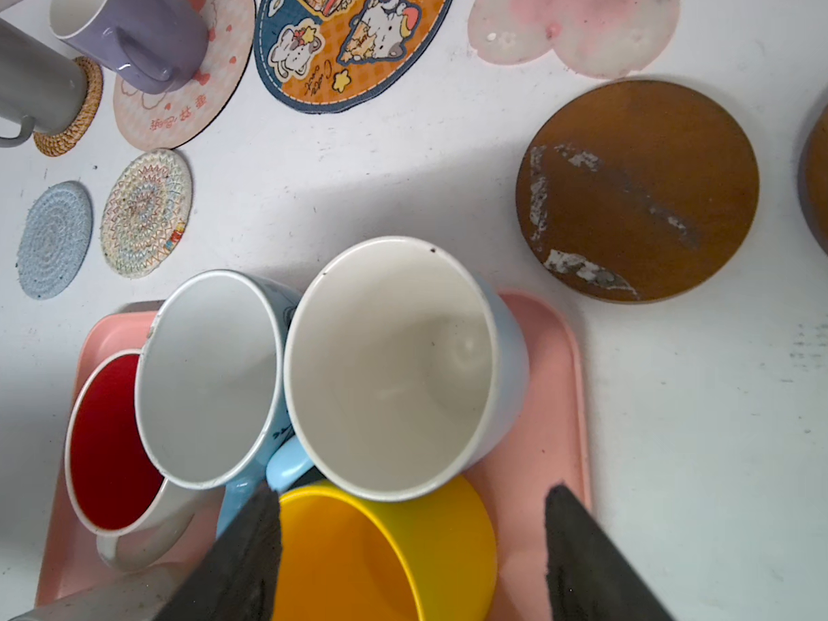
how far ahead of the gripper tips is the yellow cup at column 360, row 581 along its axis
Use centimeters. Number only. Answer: 7
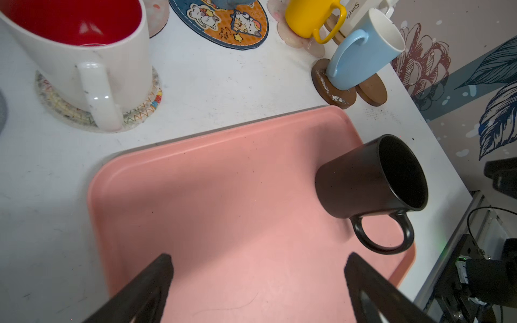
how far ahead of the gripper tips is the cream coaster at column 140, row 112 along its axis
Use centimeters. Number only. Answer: 13
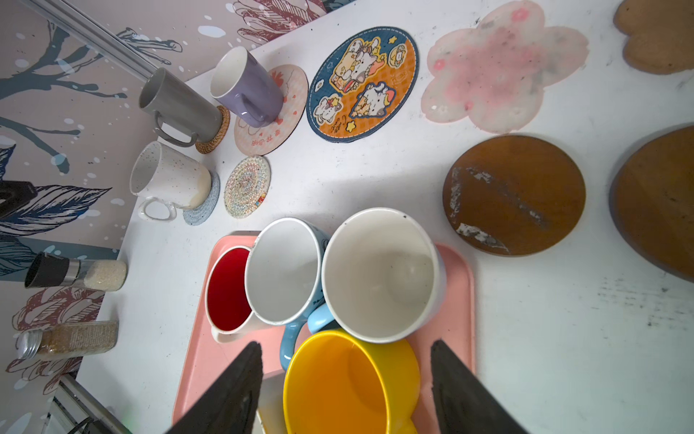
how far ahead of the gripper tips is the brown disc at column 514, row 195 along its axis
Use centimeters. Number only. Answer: 14
